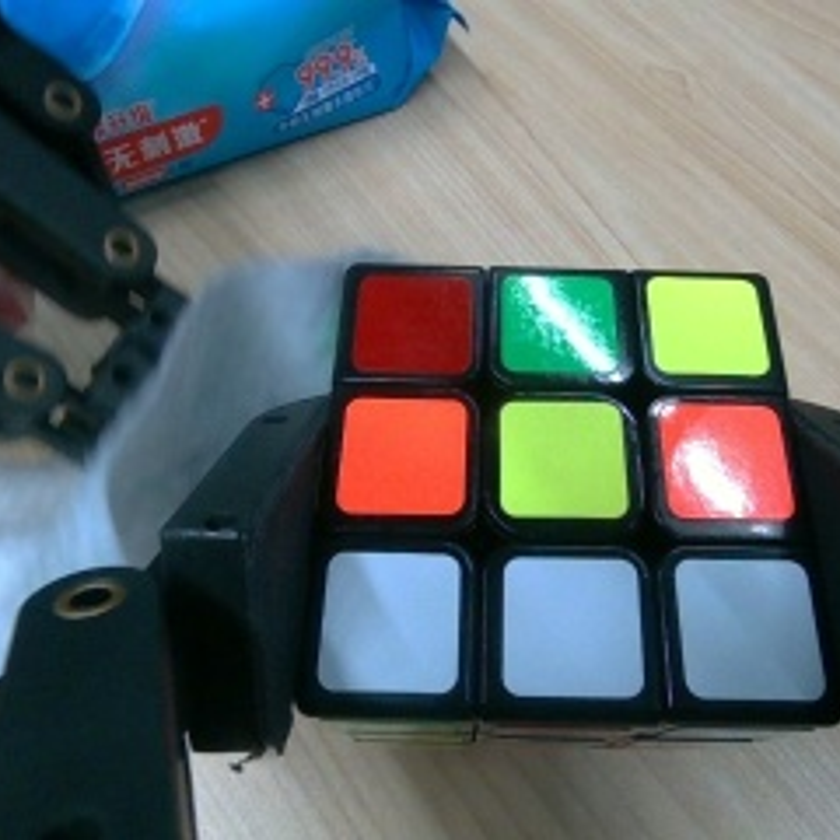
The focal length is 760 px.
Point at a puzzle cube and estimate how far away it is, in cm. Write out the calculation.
Location: (568, 488)
Edges: (323, 504), (806, 504)
Apparent span = 806 - 323 = 483 px
Physical span ~ 4.9 cm
Depth = focal length * physical span / apparent span = 760 * 4.9 / 483 = 7.7 cm
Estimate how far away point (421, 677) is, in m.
0.069
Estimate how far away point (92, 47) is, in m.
0.194
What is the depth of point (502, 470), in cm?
7.7
